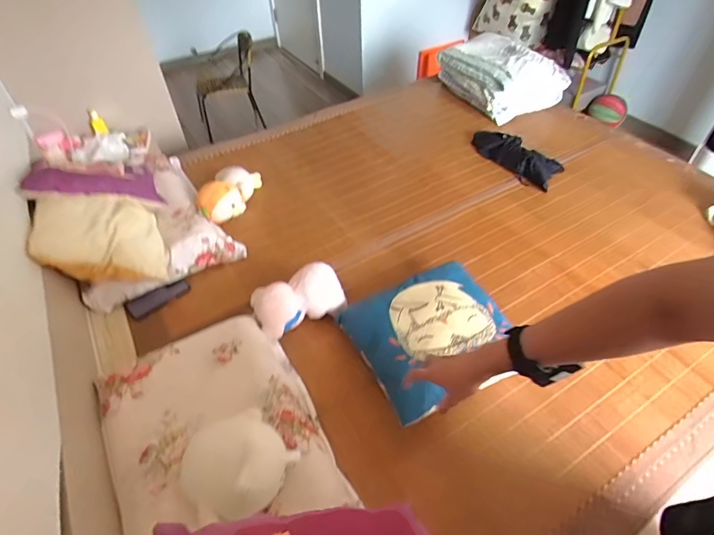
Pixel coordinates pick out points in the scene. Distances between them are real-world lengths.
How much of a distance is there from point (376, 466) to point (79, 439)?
0.541 m

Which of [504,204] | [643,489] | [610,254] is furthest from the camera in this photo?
[504,204]

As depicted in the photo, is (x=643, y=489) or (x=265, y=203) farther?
(x=265, y=203)

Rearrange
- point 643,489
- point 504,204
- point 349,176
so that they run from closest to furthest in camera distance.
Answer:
1. point 643,489
2. point 504,204
3. point 349,176

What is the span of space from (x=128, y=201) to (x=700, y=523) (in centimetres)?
149.6

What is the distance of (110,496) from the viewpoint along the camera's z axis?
0.750m

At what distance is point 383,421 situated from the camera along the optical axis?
892mm

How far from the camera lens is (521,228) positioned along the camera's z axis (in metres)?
1.291

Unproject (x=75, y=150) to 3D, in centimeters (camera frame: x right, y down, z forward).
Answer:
(-119.9, -49.9, 184.7)

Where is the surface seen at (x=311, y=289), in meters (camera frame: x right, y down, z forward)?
(-0.114, 0.054, 1.081)

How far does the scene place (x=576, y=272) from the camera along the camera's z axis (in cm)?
115.6

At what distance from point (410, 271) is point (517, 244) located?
317mm

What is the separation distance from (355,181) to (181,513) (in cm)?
111.9

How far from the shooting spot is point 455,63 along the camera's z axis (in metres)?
1.743

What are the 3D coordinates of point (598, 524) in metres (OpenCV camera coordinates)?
(0.437, 0.466, 0.786)

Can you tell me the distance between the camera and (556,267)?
117.0 centimetres

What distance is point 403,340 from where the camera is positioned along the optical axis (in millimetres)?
946

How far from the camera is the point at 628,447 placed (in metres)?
0.867

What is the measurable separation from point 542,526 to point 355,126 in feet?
4.697

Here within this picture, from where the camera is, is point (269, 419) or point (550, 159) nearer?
point (269, 419)

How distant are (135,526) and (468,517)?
1.917ft

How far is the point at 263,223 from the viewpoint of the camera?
4.544ft

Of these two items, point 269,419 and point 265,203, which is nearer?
point 269,419
